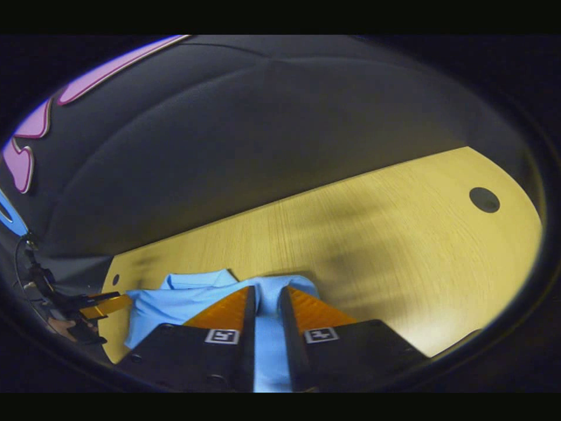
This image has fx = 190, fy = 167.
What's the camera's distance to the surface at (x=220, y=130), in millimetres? 188
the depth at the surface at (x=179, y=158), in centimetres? 20.8
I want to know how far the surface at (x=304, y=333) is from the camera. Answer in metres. 0.067
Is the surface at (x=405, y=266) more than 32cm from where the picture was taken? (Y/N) N
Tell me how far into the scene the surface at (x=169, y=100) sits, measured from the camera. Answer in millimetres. 134
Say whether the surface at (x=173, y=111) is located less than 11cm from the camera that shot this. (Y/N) N
